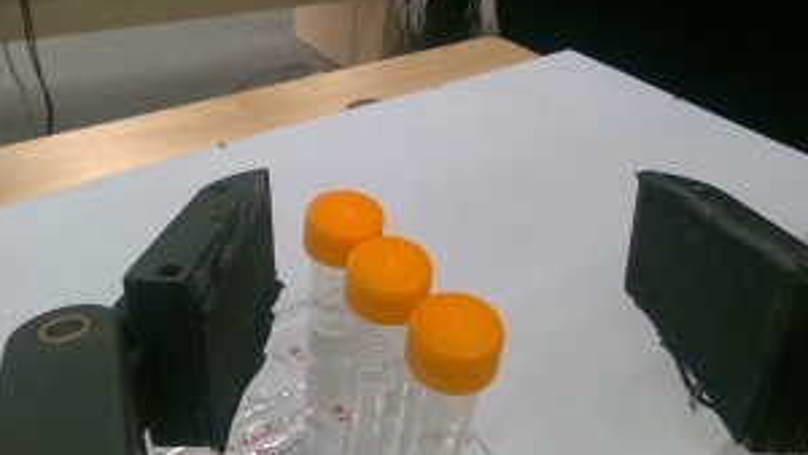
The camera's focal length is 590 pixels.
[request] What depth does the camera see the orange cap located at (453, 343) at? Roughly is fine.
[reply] About 5 inches
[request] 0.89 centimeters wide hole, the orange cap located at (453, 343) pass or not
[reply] No
